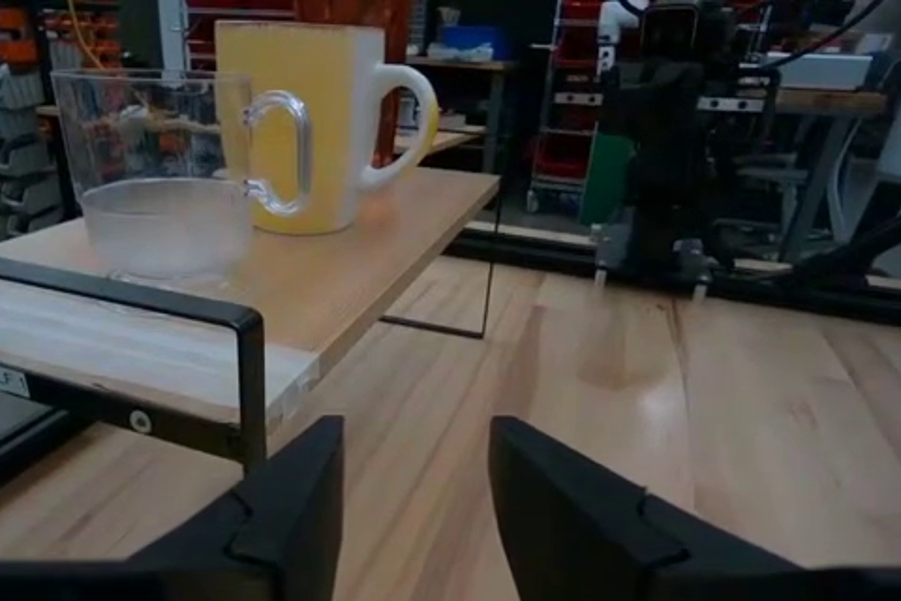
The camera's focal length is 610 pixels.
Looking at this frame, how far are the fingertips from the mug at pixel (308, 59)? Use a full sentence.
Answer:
The Euclidean distance from the gripper fingertips to the mug at pixel (308, 59) is 0.236 m.
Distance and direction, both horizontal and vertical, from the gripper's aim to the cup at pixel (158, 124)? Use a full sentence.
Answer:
In the plane normal to the approach direction, the tool must move to align with the cup at pixel (158, 124) by 0.089 m to the left and 0.055 m up.
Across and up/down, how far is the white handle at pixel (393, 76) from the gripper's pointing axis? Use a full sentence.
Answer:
To line the gripper up with the white handle at pixel (393, 76) in its own frame, it should move 0.001 m to the left and 0.078 m up.
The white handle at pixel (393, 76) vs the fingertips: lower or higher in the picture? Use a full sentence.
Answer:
The white handle at pixel (393, 76) is higher in the picture.
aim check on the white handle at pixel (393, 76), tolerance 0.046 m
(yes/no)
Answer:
No.
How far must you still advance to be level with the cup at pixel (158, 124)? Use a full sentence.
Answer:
Moving straight along its axis, the tool tip reaches the level of the cup at pixel (158, 124) after 0.138 m.
